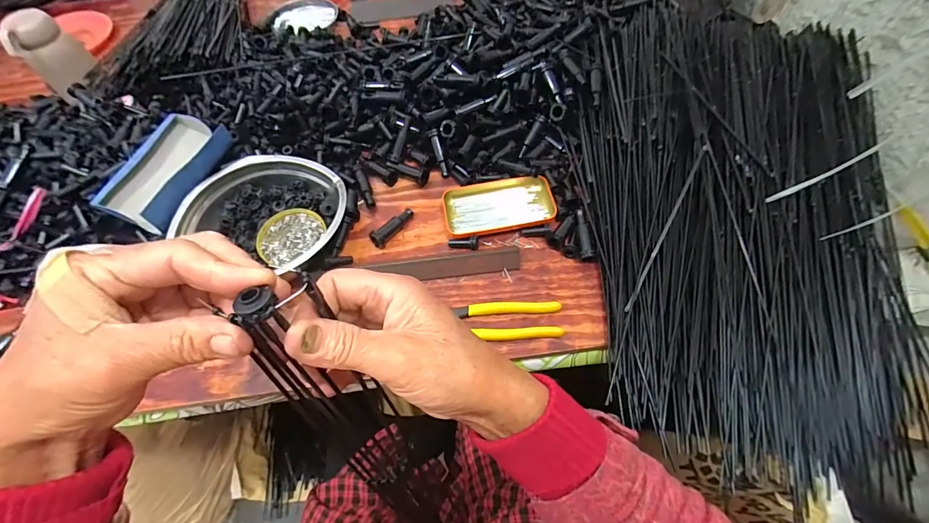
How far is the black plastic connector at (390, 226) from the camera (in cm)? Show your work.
Edges: (373, 244), (409, 208)
True span ≈ 6.7 cm
Apparent span = √((409 - 373)² + (244 - 208)²) = 51 px
Focal length ≈ 410 px
Distance from the camera = focal length · true span / apparent span = 410 · 6.7 / 51 = 53.9 cm
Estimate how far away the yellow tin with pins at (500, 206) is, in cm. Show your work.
Edges: (444, 216), (553, 196)
True span ≈ 14.7 cm
Apparent span = √((553 - 444)² + (216 - 196)²) = 111 px
Distance from the camera = focal length · true span / apparent span = 410 · 14.7 / 111 = 54.3 cm
